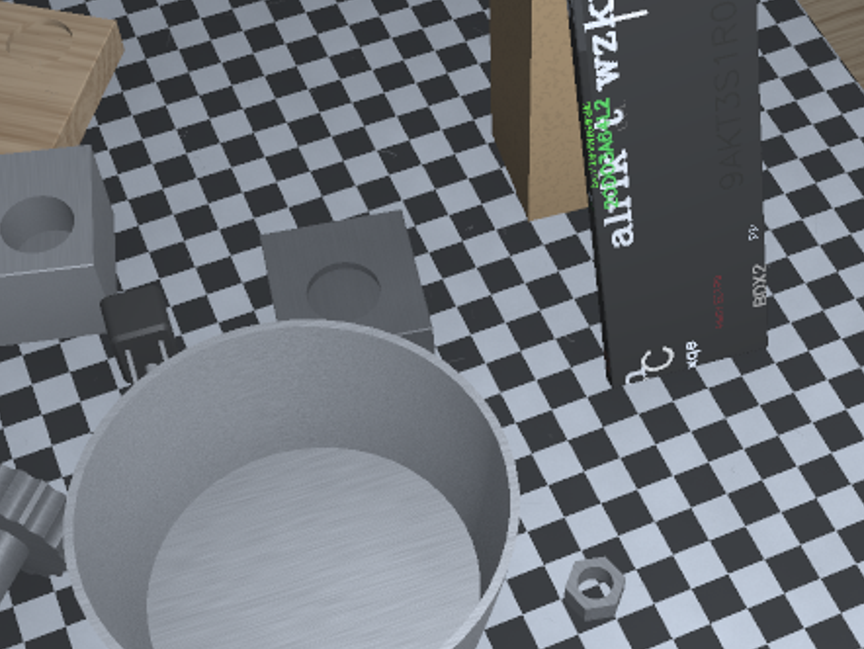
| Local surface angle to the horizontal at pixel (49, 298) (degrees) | 90° |
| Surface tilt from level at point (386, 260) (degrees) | 0° |
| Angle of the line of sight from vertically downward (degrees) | 36° |
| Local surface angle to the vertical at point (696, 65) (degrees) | 24° |
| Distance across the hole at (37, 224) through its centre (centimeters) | 3 centimetres |
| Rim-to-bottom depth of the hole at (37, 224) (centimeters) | 2 centimetres |
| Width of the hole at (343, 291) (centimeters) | 3 centimetres |
